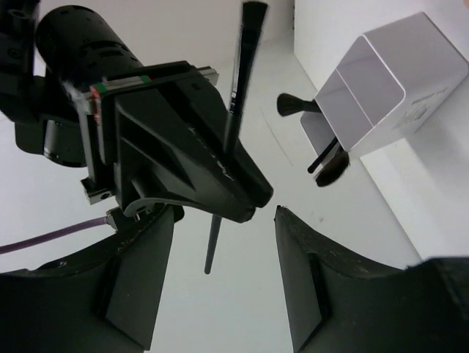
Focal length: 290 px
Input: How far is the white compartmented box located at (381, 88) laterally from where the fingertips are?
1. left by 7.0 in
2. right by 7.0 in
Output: 2.
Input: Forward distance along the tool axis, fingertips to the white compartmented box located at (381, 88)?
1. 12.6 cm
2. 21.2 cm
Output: 2.
